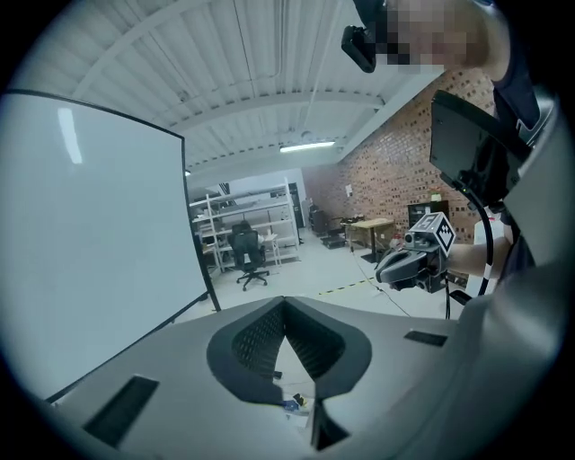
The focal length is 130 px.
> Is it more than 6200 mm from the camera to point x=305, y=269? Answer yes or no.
No.
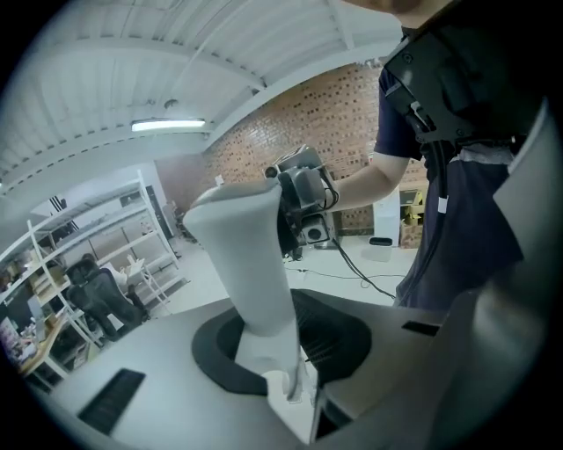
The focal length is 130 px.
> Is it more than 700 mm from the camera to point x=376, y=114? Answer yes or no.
Yes.
